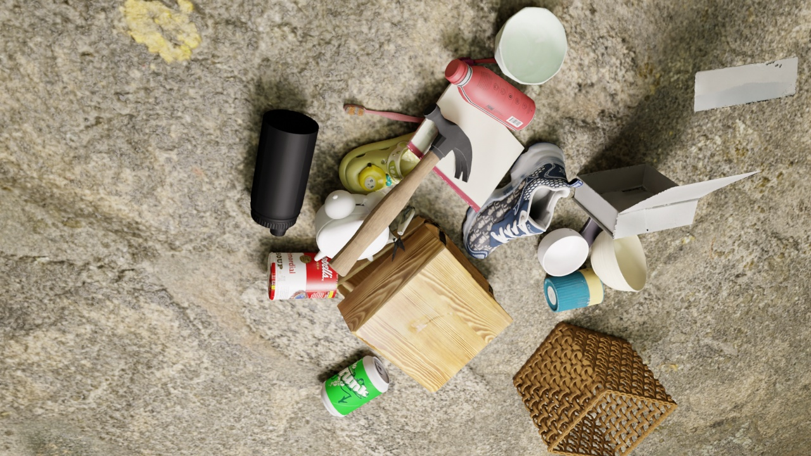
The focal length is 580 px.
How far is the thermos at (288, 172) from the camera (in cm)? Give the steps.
Edges: (295, 111), (271, 233)
Real size across the line of sight ≈ 20.3 cm
Size in pixels = √((295 - 271)² + (233 - 111)²) = 124 px
Distance from the camera = focal length · real size / size in pixels = 580 · 20.3 / 124 = 95.0 cm
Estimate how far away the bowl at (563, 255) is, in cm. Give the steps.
Edges: (537, 252), (589, 252)
Real size across the line of sight ≈ 10.9 cm
Size in pixels = 589 - 537 = 52 px
Distance from the camera = focal length · real size / size in pixels = 580 · 10.9 / 52 = 121.6 cm
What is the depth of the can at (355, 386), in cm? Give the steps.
Edges: (324, 405), (385, 367)
Real size across the line of sight ≈ 15.8 cm
Size in pixels = √((385 - 324)² + (405 - 367)²) = 72 px
Distance from the camera = focal length · real size / size in pixels = 580 · 15.8 / 72 = 127.3 cm
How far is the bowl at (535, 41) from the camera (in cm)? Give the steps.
Edges: (530, 6), (530, 85)
Real size across the line of sight ≈ 12.5 cm
Size in pixels = 85 - 6 = 79 px
Distance from the camera = focal length · real size / size in pixels = 580 · 12.5 / 79 = 91.8 cm
